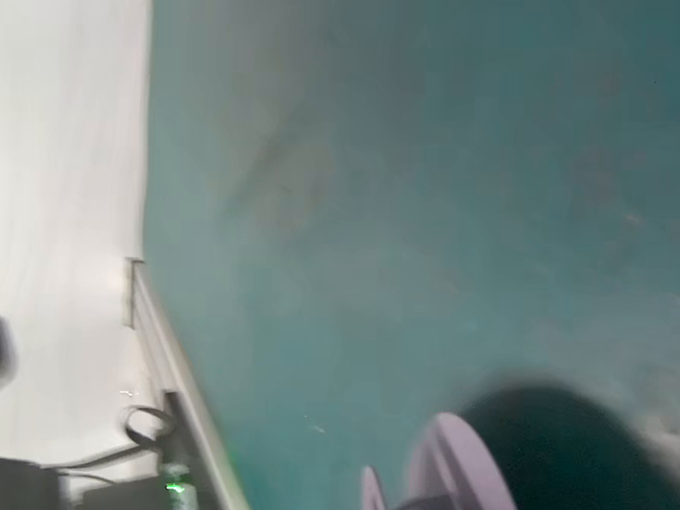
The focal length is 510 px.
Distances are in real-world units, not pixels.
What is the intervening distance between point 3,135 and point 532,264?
1.704ft

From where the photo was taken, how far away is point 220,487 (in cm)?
29.0

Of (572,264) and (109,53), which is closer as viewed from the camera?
(572,264)

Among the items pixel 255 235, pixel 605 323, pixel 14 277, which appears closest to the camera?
pixel 605 323

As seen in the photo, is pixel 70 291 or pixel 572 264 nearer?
pixel 572 264

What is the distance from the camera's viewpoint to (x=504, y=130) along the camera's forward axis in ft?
0.383

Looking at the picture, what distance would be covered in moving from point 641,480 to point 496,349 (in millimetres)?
41

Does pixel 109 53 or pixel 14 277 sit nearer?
pixel 109 53

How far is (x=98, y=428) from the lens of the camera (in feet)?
2.093

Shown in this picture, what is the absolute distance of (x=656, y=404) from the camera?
0.264ft

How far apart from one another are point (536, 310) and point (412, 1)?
0.294ft

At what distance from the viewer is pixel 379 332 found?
0.521 ft

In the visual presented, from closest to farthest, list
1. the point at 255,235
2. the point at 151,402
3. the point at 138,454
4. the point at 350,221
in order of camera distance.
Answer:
the point at 350,221
the point at 255,235
the point at 138,454
the point at 151,402

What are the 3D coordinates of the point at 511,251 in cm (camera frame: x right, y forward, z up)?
(3.9, 11.2, 0.0)

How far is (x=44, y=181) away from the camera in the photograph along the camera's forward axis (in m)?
0.529

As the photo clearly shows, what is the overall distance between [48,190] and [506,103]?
1.680 feet

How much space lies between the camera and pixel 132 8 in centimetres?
50.3

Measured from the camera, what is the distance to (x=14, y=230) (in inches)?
21.01

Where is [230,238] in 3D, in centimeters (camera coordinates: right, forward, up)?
(-5.4, 28.5, 0.6)

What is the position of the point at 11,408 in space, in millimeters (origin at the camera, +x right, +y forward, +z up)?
(-340, 590, -157)

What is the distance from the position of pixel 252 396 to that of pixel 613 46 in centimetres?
21.2

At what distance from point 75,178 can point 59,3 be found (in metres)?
0.135

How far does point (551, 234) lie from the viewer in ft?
0.338
